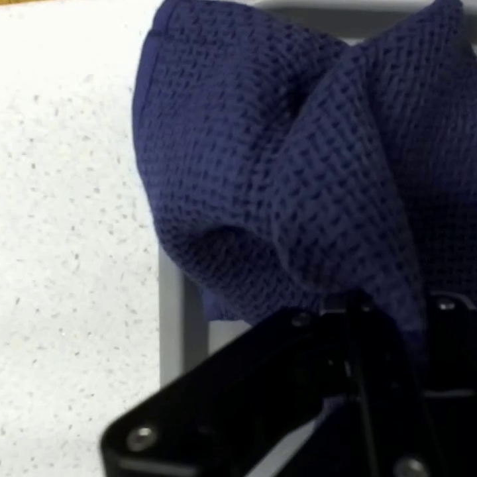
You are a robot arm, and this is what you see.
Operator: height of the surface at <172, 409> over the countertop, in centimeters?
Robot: 14.3 centimeters.
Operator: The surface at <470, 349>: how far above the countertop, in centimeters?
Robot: 12.7 centimeters.
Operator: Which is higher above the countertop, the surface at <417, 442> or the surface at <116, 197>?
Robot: The surface at <417, 442>.
